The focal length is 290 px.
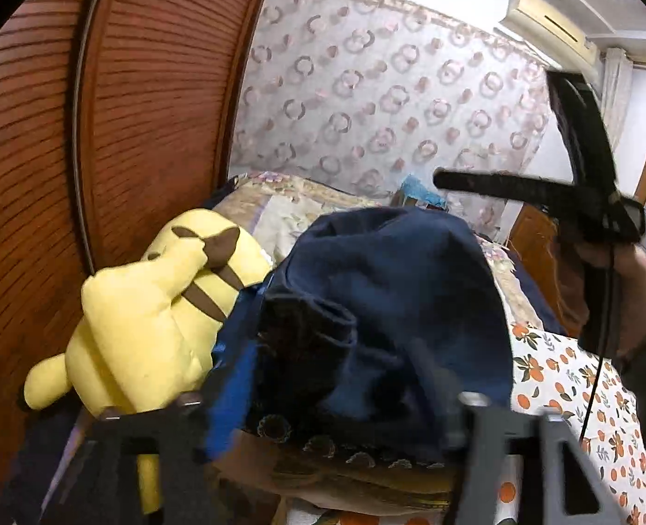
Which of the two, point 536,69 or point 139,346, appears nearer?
point 139,346

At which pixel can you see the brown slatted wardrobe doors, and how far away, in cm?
(105,123), 38.0 cm

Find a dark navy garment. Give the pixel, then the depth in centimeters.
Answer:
(384, 295), 14.6 centimeters

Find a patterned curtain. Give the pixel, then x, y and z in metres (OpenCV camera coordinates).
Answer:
(384,100), at (0.386, -1.041, 1.610)

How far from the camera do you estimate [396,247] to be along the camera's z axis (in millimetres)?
160

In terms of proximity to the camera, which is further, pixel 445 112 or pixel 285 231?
pixel 445 112

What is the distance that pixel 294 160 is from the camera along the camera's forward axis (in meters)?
1.873

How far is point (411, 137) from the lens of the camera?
5.642 feet

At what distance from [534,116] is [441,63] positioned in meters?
0.778

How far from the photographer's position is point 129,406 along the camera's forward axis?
0.707 ft

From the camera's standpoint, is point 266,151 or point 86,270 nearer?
point 86,270

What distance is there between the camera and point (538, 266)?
5.145ft

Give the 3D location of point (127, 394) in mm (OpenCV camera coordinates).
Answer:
(-189, 123, 208)

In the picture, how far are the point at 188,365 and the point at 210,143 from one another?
2.862 feet

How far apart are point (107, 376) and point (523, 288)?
4.545 feet

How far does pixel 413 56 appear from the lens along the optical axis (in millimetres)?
1417

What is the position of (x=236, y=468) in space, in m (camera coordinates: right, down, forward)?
(-0.050, 0.114, 0.126)

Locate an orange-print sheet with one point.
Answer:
(570, 379)

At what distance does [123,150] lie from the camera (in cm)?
46.8

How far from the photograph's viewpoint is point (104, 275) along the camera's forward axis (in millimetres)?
241

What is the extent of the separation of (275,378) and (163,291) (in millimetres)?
241

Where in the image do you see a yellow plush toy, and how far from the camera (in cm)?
(152, 314), 25.5 cm
